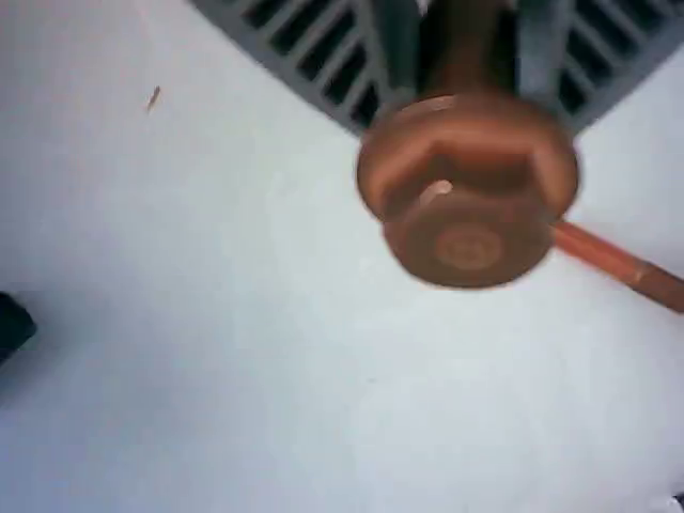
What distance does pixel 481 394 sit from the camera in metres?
0.296

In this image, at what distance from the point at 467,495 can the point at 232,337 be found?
17.7cm

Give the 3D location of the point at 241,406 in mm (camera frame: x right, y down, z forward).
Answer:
(-67, 100, 321)

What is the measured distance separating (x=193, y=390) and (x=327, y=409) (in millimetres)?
93

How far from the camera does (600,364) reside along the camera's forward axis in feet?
0.940

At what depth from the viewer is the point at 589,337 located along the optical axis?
0.289m

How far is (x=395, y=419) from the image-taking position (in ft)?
0.993

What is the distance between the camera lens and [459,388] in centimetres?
29.9

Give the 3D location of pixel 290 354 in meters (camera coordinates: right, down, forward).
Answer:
(-0.034, 0.065, 0.320)

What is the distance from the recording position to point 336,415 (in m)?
0.309

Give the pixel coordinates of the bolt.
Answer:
[467, 192]

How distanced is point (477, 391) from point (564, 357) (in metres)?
0.056

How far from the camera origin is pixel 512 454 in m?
0.287

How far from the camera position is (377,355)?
0.310m

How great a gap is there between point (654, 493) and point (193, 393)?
28.5cm
